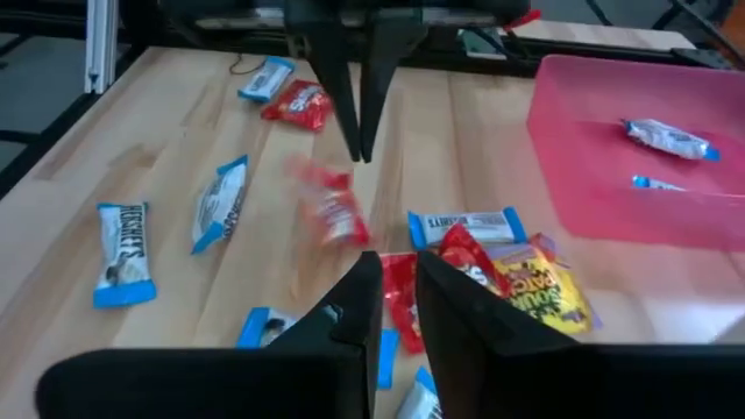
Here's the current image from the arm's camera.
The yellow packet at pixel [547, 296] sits 182 millimetres from the gripper's fingertips.
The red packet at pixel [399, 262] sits 164 millimetres from the gripper's fingertips.
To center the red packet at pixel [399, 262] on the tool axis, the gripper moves 11 millimetres right and 77 millimetres down.
